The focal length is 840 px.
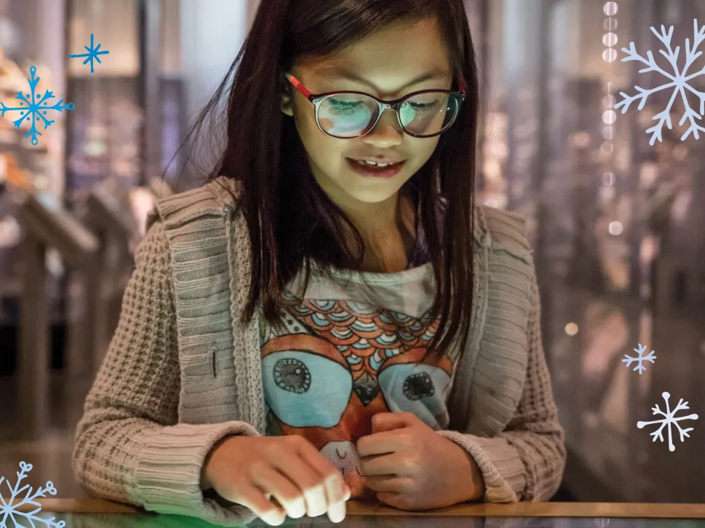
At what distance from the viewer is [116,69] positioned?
1.15 meters

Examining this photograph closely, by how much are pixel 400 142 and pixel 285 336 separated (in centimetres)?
22

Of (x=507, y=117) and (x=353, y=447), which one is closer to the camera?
(x=353, y=447)

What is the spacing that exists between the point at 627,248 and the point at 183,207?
78 cm

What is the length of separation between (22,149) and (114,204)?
237mm

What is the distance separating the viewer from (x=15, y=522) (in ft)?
2.60

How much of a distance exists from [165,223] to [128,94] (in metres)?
0.35

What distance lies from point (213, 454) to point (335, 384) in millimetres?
143

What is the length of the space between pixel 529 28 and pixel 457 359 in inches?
22.9

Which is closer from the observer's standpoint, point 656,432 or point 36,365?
point 656,432

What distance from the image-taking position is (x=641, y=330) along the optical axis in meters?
1.27

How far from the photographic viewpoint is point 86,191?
58.0 inches

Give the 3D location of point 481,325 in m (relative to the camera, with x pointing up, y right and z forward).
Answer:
(-0.07, 0.14, 0.89)

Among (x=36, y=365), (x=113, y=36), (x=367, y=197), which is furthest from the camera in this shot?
(x=36, y=365)

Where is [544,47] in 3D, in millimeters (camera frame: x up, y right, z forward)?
(325, 288, 1260)

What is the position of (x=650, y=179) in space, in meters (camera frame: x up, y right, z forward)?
(0.13, 0.44, 1.25)

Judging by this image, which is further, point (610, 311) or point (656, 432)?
point (610, 311)

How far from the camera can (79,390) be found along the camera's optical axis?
138cm

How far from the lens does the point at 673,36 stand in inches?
37.5

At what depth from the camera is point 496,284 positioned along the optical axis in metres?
0.90

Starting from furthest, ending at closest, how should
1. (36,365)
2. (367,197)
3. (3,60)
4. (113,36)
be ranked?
(36,365)
(3,60)
(113,36)
(367,197)

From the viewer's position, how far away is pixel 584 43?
1.13 m

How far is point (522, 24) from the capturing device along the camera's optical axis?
1168mm
